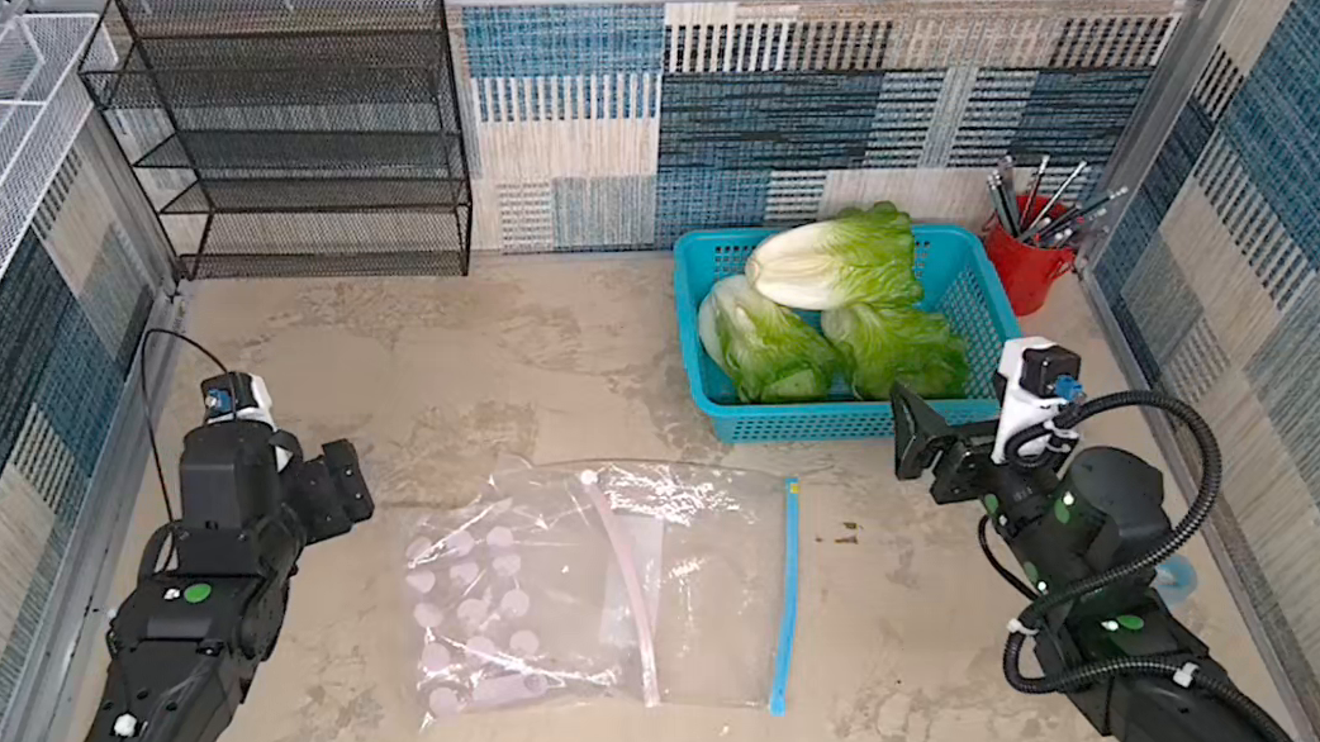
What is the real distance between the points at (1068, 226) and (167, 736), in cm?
97.3
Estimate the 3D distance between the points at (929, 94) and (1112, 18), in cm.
19.5
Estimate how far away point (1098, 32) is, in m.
1.034
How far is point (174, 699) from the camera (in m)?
0.519
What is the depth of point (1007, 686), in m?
0.634
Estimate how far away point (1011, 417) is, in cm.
70.1
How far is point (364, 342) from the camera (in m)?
1.155
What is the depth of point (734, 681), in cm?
88.2
